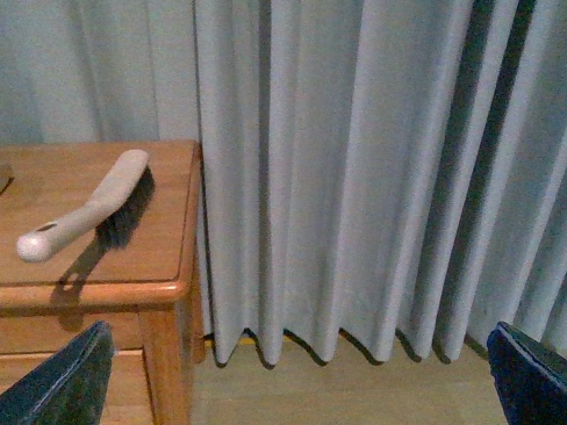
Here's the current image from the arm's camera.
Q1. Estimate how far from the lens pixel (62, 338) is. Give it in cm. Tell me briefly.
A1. Relative to the camera, pixel (62, 338) sits at a depth of 45.2 cm.

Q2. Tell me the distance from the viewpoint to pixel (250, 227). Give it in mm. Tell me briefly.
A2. Seen from the camera, pixel (250, 227) lies at a depth of 878 mm.

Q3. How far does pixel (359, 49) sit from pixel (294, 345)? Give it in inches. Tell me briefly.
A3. From pixel (294, 345) to pixel (359, 49) it is 25.4 in.

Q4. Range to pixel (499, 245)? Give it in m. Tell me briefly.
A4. In camera coordinates, pixel (499, 245) has a depth of 0.965 m.

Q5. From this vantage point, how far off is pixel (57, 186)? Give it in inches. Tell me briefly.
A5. The range from the camera to pixel (57, 186) is 23.5 in.

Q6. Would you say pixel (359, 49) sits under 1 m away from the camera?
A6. yes

